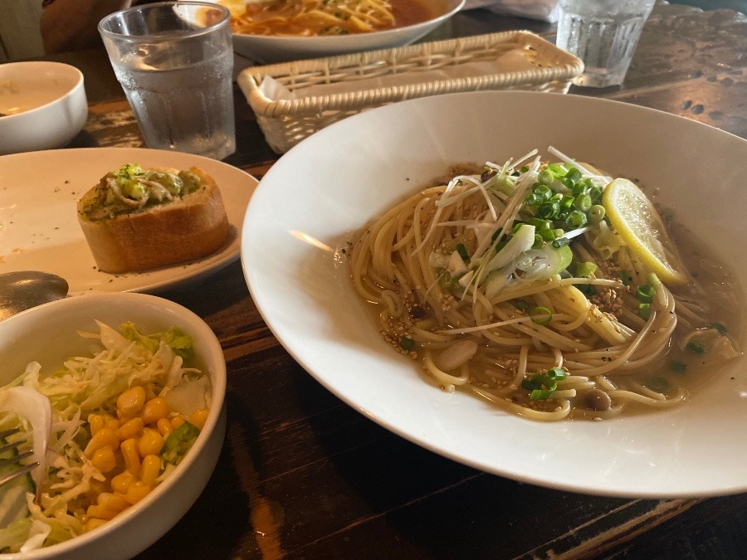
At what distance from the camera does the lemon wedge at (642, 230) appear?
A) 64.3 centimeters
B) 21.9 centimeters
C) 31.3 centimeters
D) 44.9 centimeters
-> C
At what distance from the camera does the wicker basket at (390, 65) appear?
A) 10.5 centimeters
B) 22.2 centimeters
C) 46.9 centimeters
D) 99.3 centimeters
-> C
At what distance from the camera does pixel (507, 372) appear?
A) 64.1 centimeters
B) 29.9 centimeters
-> B
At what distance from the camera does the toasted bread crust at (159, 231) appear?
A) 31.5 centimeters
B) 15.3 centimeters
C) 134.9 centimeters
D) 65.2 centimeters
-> A
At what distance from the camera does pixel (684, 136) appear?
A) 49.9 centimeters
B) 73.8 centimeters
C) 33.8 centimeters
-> C
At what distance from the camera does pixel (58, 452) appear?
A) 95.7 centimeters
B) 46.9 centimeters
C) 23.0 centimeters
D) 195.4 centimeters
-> C
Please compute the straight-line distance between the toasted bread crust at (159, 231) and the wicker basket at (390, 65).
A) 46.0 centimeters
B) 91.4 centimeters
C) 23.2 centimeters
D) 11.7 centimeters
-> C
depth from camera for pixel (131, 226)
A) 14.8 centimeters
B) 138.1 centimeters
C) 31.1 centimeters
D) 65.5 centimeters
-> C
